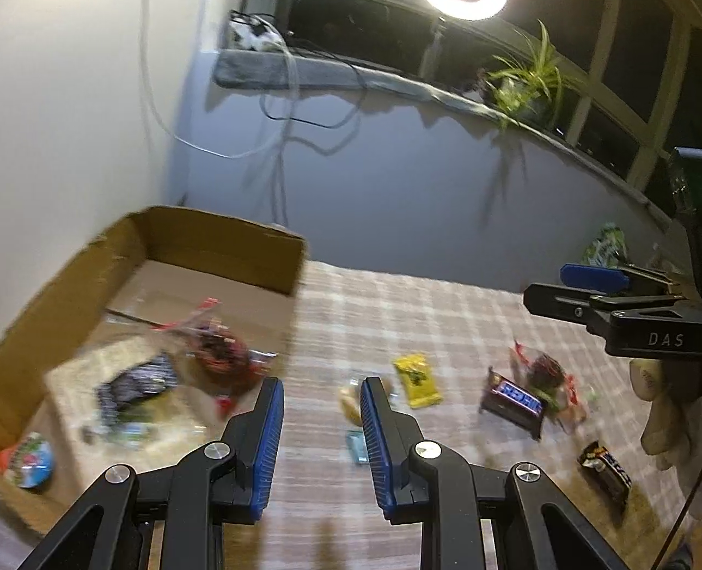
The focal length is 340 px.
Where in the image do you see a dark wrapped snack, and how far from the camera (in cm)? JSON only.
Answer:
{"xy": [135, 387], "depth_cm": 14.0}

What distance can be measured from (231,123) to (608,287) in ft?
2.183

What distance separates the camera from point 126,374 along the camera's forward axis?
0.470 feet

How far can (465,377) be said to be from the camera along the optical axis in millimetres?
280

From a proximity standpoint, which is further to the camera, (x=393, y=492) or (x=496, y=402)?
(x=496, y=402)

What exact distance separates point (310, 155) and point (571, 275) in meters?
0.563

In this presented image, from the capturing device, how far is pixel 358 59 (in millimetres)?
1130

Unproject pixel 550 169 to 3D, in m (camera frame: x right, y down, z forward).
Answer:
(0.518, -0.298, 0.714)

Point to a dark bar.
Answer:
(605, 470)

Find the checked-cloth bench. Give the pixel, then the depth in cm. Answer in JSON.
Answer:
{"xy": [437, 314], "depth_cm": 33.8}

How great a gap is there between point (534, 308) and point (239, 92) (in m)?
0.626

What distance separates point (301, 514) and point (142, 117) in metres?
0.497

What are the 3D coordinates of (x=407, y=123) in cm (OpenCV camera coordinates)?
(12.1, -33.4, 63.0)

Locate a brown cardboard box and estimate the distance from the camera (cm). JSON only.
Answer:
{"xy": [219, 249], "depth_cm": 28.2}

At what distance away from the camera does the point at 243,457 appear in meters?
0.072

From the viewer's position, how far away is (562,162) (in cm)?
70.1

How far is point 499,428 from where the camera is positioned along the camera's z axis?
0.244 m

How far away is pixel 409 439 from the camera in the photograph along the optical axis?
8.5 cm

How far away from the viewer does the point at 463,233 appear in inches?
31.91

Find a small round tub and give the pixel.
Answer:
(29, 461)

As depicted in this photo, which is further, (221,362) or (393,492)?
(221,362)

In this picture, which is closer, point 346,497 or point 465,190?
point 346,497
